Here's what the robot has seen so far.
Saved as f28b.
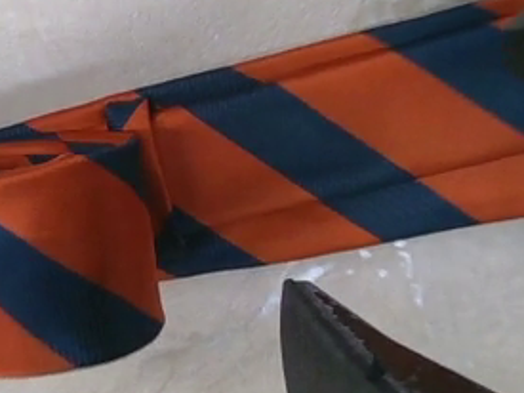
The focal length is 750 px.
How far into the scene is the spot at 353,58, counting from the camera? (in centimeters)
19.7 cm.
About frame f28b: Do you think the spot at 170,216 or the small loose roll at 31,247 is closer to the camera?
The small loose roll at 31,247.
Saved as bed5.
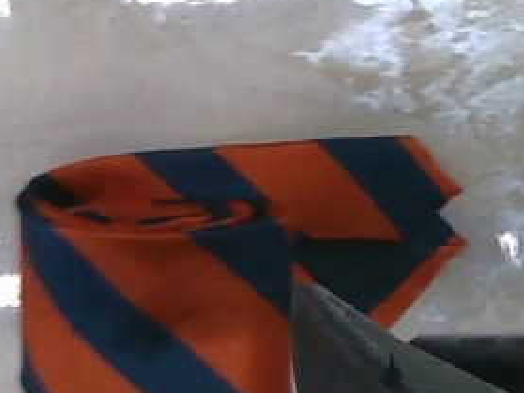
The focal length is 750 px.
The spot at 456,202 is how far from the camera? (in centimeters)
26.6 cm.
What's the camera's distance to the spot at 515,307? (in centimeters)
27.7 cm.
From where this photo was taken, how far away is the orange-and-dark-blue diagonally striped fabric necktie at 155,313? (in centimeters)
19.4 cm.
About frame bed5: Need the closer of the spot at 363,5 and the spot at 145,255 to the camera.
The spot at 145,255.
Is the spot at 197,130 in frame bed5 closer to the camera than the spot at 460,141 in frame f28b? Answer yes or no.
No.
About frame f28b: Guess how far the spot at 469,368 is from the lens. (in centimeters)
23.3 cm.
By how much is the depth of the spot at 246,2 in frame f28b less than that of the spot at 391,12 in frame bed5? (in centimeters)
5.3 cm.
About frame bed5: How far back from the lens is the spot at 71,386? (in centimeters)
19.8 cm.
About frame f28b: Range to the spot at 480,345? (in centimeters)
23.1 cm.
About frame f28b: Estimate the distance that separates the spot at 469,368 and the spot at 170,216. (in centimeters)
10.2 cm.
